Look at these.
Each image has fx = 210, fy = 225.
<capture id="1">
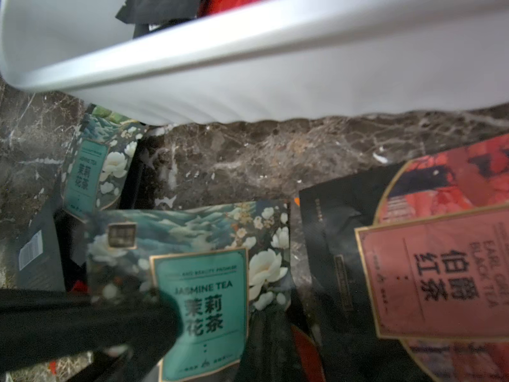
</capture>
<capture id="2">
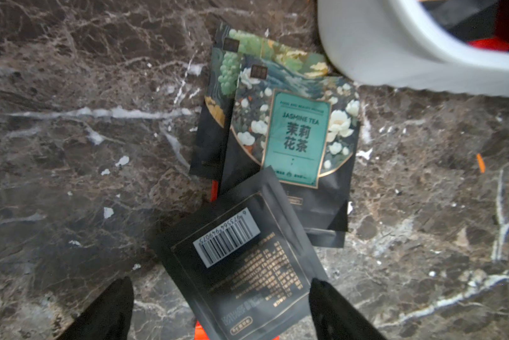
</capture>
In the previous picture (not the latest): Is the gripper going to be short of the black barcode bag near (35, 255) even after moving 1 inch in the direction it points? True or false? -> true
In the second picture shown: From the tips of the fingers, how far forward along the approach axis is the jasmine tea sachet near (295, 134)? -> About 2.3 inches.
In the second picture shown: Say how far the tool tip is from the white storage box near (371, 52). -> 5.2 inches, roughly.
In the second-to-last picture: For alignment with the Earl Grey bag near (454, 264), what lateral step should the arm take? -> Just about 2.5 inches right.
